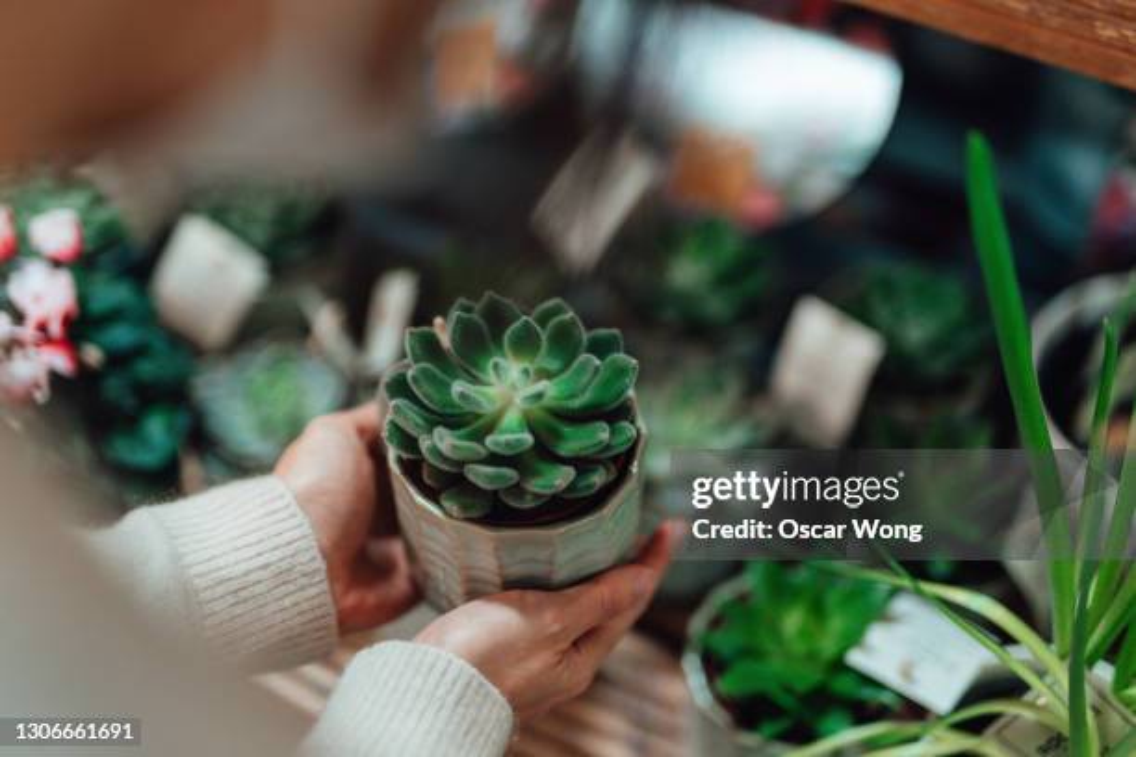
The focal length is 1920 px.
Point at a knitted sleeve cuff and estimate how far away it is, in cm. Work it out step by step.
Location: (253, 574)
Endpoints: (205, 492), (305, 661)
Size in pixels = sqrt((305 - 205)^2 + (661 - 492)^2) = 196 px
Physical size ≈ 7.3 cm
Distance from the camera = focal length * physical size / size in pixels = 1920 * 7.3 / 196 = 71.5 cm
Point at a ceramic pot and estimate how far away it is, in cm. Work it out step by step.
Location: (515, 546)
Endpoints: (411, 551), (637, 529)
Size in pixels = sqrt((637 - 411)^2 + (551 - 529)^2) = 227 px
Physical size ≈ 8.3 cm
Distance from the camera = focal length * physical size / size in pixels = 1920 * 8.3 / 227 = 70.2 cm
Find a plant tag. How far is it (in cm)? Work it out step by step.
Location: (919, 654)
Endpoints: (867, 631), (975, 678)
Size in pixels = sqrt((975 - 867)^2 + (678 - 631)^2) = 118 px
Physical size ≈ 5.0 cm
Distance from the camera = focal length * physical size / size in pixels = 1920 * 5.0 / 118 = 81.4 cm
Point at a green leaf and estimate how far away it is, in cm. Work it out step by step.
Location: (1019, 373)
Endpoints: (971, 132), (1068, 648)
Size in pixels = sqrt((1068 - 971)^2 + (648 - 132)^2) = 525 px
Physical size ≈ 18.1 cm
Distance from the camera = focal length * physical size / size in pixels = 1920 * 18.1 / 525 = 66.2 cm
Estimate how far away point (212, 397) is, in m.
0.97
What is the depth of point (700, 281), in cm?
105.5
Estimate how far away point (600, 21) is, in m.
1.09
